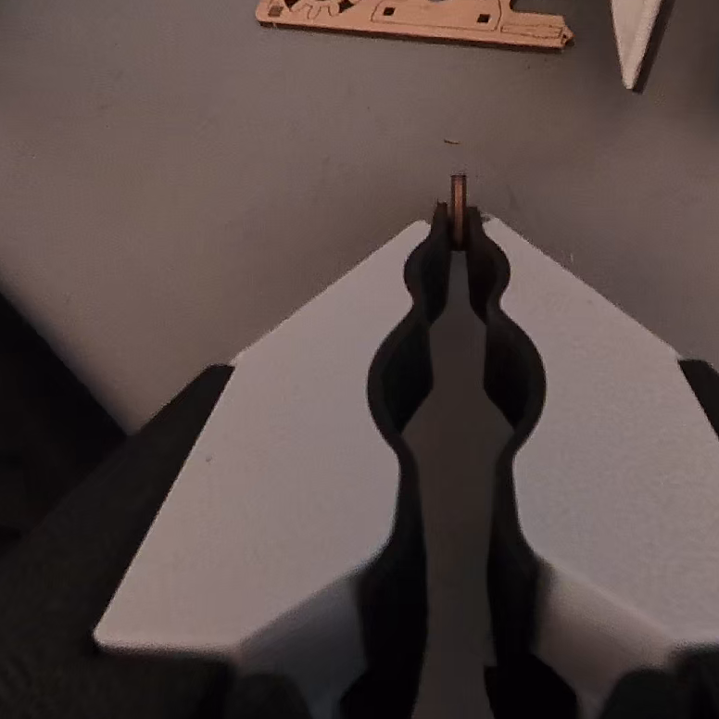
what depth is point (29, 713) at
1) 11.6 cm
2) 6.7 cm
2

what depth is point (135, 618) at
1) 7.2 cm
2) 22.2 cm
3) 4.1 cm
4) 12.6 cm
1

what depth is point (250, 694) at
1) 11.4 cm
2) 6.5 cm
2

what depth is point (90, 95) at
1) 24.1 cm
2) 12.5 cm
1

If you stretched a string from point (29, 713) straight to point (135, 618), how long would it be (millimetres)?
10 mm.

